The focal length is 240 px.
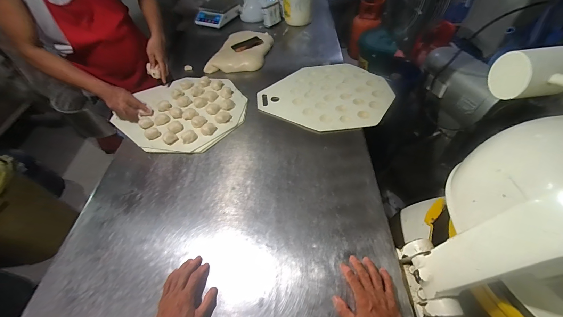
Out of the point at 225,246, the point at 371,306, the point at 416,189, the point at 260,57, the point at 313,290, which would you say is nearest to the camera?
the point at 371,306

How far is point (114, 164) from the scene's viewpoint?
0.77m

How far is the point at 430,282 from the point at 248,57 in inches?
40.72

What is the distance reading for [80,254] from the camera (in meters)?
0.60

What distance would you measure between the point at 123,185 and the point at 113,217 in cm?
11.0

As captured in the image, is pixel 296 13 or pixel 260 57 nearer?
pixel 260 57

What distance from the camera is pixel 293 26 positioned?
1308 mm

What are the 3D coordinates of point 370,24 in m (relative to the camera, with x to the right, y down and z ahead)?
(0.826, -1.243, 2.200)

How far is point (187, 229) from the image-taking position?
621mm

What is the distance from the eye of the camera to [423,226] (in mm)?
651

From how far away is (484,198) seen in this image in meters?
0.41

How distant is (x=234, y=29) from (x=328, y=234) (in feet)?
4.25

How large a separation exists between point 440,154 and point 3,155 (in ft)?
7.35

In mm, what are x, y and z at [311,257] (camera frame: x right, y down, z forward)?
(72, 233, 558)

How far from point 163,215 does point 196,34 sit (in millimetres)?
1088

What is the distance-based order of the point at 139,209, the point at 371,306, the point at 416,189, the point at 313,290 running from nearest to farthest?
the point at 371,306 < the point at 313,290 < the point at 139,209 < the point at 416,189

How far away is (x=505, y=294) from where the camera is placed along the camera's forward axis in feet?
1.32

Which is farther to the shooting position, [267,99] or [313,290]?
[267,99]

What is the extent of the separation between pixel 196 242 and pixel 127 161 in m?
0.40

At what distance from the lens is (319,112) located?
0.86m

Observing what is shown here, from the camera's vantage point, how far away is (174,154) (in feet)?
2.60

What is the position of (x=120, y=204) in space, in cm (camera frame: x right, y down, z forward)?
(-46.2, 13.2, 67.7)

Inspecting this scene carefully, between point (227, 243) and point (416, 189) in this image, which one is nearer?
point (227, 243)
